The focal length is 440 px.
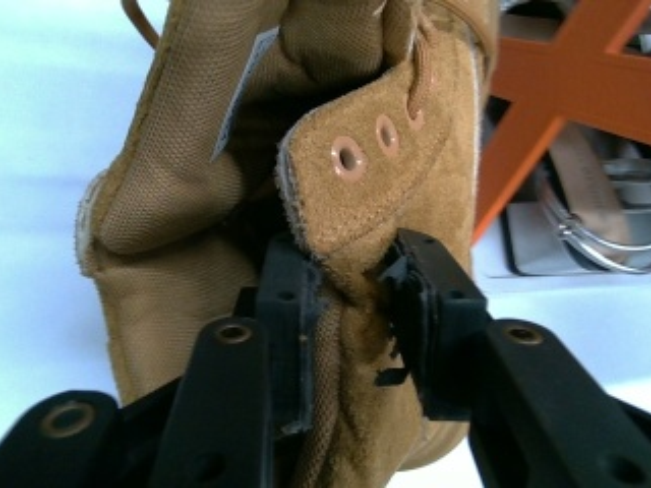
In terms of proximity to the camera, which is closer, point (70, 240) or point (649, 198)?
point (70, 240)

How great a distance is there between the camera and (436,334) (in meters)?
0.08

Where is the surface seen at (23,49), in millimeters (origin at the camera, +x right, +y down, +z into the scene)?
(-143, -92, 203)

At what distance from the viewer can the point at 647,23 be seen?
341 mm

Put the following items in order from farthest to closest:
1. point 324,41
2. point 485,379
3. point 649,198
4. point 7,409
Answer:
point 649,198 → point 7,409 → point 324,41 → point 485,379

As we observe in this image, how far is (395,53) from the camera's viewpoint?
0.352 ft

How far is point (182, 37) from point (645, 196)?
0.31 metres

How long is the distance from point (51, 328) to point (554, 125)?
10.12 inches

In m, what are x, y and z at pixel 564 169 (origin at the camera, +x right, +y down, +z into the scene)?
(0.140, -0.044, 0.262)

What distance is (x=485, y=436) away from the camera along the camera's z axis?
73mm

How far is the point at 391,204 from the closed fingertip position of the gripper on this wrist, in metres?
0.02

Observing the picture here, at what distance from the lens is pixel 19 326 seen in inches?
7.40

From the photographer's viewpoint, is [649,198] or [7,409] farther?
[649,198]

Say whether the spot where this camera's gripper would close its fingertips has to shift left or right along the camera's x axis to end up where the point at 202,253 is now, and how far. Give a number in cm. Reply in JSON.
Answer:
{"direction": "left", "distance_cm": 3.9}

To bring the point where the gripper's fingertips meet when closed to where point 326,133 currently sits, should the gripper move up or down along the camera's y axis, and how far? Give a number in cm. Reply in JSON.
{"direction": "up", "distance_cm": 3.0}

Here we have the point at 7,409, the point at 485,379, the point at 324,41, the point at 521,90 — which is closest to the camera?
the point at 485,379

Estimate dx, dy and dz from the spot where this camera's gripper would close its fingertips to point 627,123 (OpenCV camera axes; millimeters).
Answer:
(120, -58, 76)

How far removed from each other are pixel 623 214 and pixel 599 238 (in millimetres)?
62

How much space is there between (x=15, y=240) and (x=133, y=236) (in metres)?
0.14

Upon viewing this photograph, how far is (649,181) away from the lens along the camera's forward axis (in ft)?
0.91

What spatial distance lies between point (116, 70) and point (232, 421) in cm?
21.8

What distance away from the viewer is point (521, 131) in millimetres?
239

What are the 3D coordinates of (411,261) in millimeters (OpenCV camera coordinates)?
(18, 4, 93)

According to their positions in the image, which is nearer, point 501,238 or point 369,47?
point 369,47

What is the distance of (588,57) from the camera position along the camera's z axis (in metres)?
0.20

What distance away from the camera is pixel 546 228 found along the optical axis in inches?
10.55

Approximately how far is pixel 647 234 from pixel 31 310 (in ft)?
1.12
